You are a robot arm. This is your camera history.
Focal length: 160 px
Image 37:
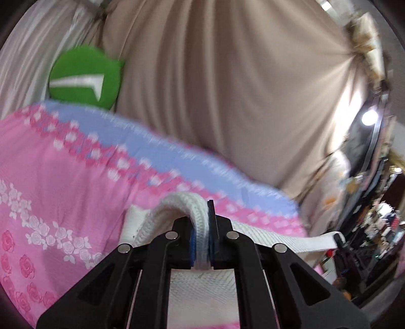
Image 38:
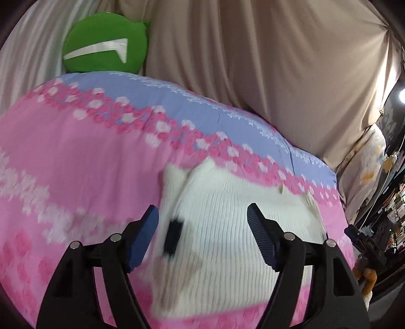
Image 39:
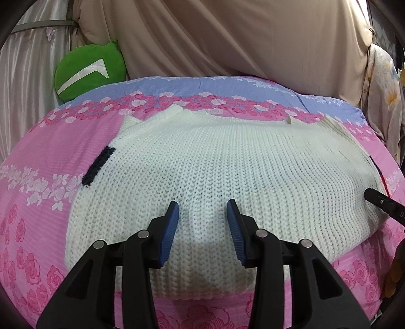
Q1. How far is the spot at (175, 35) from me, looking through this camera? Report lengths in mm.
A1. approximately 416 mm

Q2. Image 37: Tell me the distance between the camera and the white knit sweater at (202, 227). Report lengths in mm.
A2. approximately 88 mm

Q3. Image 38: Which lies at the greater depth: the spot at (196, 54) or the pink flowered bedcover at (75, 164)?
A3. the spot at (196, 54)

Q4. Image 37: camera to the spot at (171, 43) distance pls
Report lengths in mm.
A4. approximately 434 mm

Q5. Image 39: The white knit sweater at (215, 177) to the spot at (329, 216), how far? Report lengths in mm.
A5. approximately 113 mm

